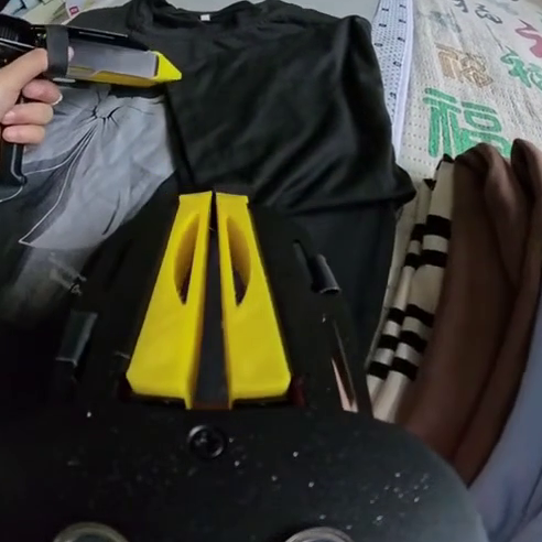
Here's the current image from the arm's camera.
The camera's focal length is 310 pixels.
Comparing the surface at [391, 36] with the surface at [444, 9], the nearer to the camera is the surface at [391, 36].
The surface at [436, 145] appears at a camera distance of 9.3in.
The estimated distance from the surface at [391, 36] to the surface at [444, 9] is 7.9in.
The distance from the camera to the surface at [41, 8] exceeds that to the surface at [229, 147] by 37.6in.
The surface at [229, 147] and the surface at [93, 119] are 5.3in apart.
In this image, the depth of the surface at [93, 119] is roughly 8.6in.
